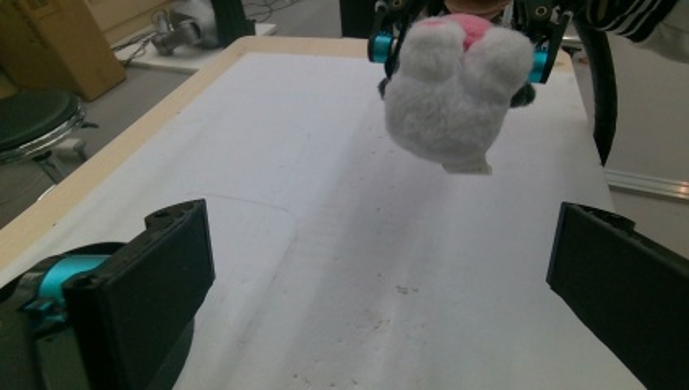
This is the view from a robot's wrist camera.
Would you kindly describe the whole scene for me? A white tabletop with a light wooden edge fills most of the view, with black gripper jaws on either side in the foreground. At the far end, a fluffy white and pink plush toy is held above the table by another black gripper with blue-green parts. A dark round stool and a cardboard box stand on the floor to the left.
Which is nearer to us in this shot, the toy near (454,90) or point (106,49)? The toy near (454,90) is closer.
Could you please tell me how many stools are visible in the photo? Just one stool.
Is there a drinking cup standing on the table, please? No, there is no drinking cup on the table.
